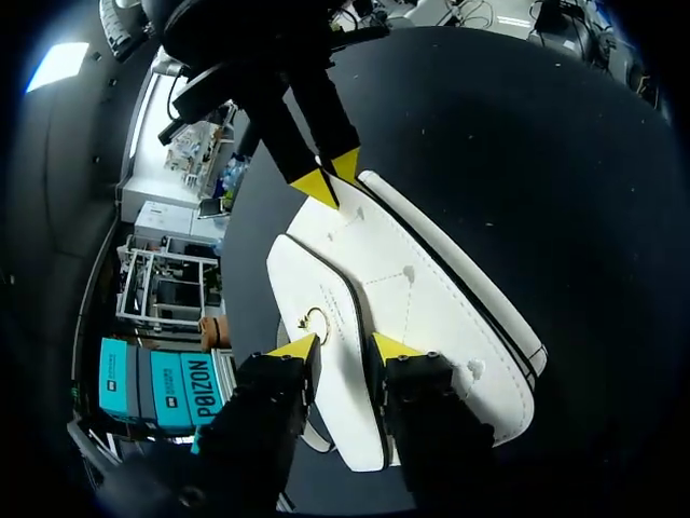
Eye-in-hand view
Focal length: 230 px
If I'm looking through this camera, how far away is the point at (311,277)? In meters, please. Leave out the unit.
0.154
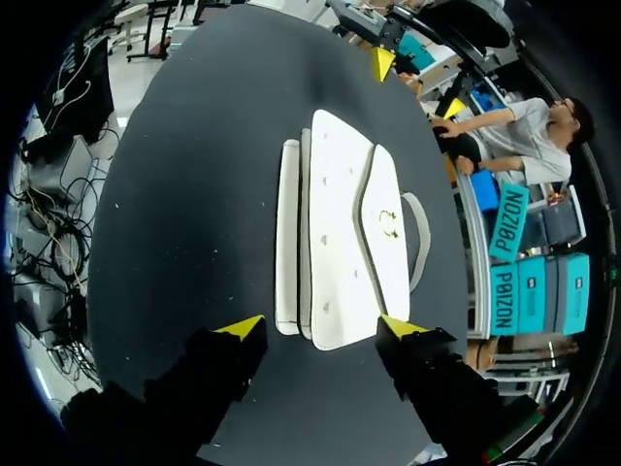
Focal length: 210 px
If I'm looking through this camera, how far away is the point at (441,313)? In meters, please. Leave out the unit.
0.335
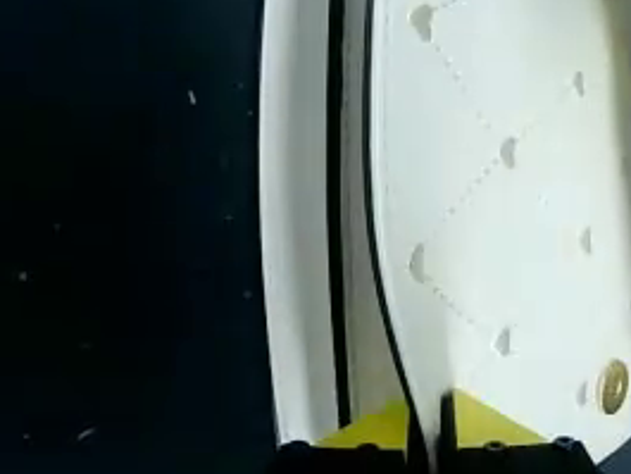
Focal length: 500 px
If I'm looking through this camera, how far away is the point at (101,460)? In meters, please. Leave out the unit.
0.112
